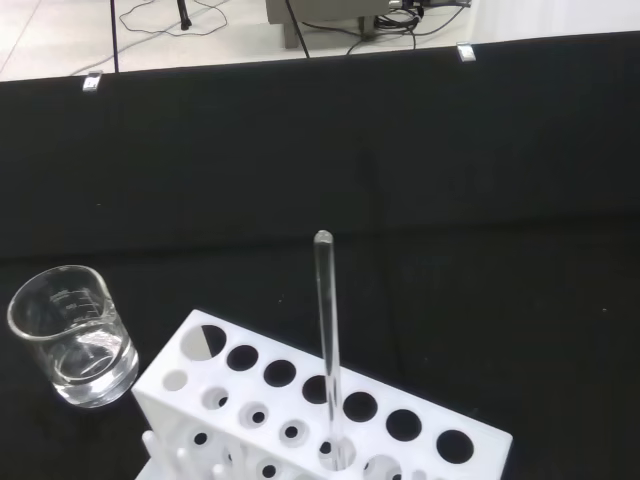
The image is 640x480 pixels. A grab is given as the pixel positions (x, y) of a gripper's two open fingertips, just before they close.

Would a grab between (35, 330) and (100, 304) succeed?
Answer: No

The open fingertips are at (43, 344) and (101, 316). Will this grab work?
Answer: No

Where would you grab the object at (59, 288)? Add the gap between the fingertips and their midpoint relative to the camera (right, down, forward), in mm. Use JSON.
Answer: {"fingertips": [[10, 356], [126, 295]], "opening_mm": 89, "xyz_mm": [-187, 62, 456]}

